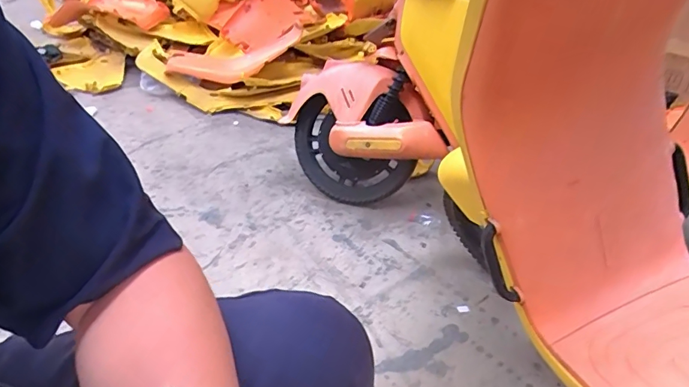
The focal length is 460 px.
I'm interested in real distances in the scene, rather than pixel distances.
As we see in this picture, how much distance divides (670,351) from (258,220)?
0.982 meters

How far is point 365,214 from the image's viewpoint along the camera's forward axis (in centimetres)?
135.6

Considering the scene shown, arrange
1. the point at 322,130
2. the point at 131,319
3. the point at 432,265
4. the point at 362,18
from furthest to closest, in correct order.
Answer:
the point at 362,18
the point at 322,130
the point at 432,265
the point at 131,319

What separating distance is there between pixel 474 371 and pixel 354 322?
0.654m

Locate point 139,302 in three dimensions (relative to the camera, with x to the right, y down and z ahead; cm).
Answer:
(-11.9, 6.3, 26.6)

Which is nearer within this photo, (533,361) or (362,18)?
(533,361)

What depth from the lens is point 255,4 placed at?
2.438 metres

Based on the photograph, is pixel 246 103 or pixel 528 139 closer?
pixel 528 139

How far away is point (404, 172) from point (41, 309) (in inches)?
43.47

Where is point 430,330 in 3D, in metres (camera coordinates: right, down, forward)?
(0.185, 0.296, 0.984)

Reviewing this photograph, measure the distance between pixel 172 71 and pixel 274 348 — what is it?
2.122m

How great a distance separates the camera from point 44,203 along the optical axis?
0.240 meters

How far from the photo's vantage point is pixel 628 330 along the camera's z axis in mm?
694

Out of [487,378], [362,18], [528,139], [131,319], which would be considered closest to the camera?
[131,319]

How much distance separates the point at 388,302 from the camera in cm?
105.4

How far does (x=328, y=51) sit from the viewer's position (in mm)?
2314

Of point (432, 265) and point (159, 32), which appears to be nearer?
point (432, 265)

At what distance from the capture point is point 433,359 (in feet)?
3.049

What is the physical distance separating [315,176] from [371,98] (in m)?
0.301

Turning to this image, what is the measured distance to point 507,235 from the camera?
777 mm

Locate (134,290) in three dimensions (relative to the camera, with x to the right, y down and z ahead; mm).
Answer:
(-125, 58, 272)

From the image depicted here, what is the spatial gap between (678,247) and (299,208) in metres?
0.945

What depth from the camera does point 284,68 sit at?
2.137 metres
